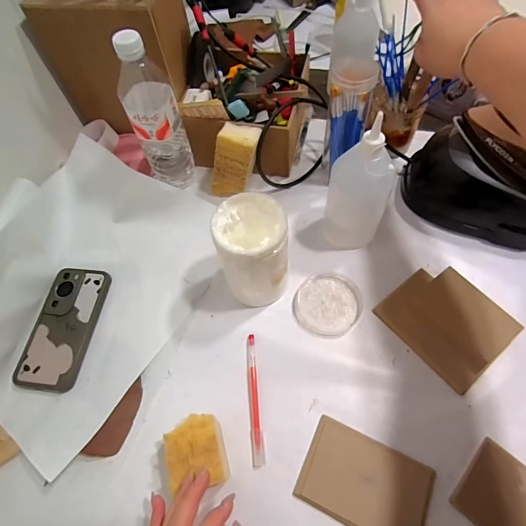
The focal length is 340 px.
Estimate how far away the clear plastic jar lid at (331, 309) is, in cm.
45.6
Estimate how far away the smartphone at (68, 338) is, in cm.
46.3
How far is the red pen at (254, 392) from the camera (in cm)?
40.3
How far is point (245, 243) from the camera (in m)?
0.380
